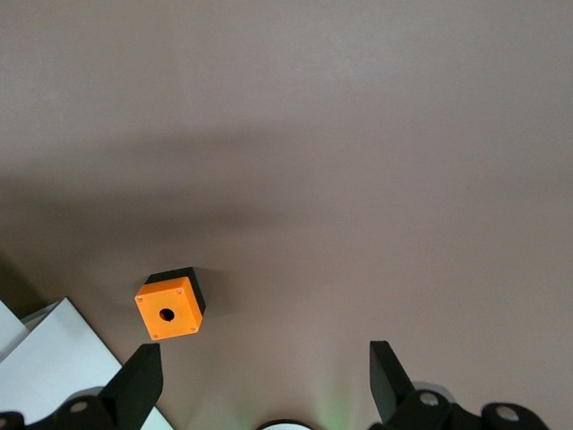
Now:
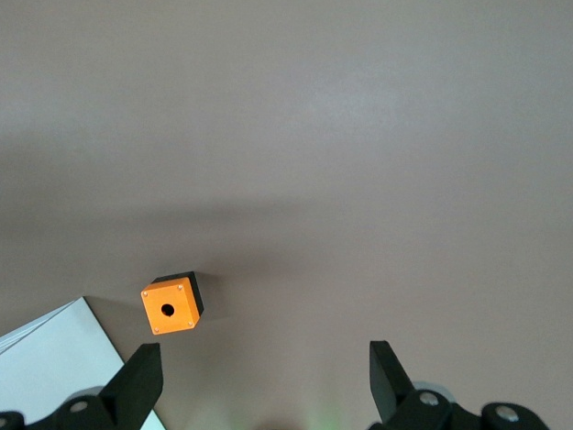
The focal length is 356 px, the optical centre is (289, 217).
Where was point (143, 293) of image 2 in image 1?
[137, 298]
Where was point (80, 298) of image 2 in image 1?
[63, 299]
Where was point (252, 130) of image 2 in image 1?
[258, 105]
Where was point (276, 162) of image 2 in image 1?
[287, 143]
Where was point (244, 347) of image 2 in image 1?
[251, 343]
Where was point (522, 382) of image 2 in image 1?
[537, 368]
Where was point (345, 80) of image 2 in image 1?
[372, 42]
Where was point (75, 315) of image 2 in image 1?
[60, 321]
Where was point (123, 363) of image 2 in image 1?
[121, 365]
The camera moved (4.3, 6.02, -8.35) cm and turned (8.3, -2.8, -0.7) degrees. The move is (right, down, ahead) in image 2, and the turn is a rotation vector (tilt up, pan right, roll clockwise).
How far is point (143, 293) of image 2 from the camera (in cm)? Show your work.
Match in image 1: (137, 298)
Lens distortion: small
With the camera's turn undone = (137, 298) rotated by (-8.3, 2.8, 0.7) degrees = (150, 350)
Parallax in y = 350 - 293 = 57 px
Pixels from centre = 350 - 217 = 133 px
Depth = (focal length · move down - pixels from centre · move ahead) / parallax = (356 · 6.02 - 133 · (-8.35)) / 57 = (2143.12 - (-1110.55)) / 57 = 3253.67 / 57 = 57.1 cm
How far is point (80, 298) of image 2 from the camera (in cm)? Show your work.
Match in image 1: (63, 299)
Lens distortion: small
With the camera's turn undone = (63, 299) rotated by (-8.3, 2.8, 0.7) degrees = (76, 349)
Parallax in y = 349 - 298 = 51 px
Pixels from centre = 349 - 217 = 132 px
Depth = (focal length · move down - pixels from centre · move ahead) / parallax = (356 · 6.02 - 132 · (-8.35)) / 51 = (2143.12 - (-1102.2)) / 51 = 3245.32 / 51 = 63.6 cm
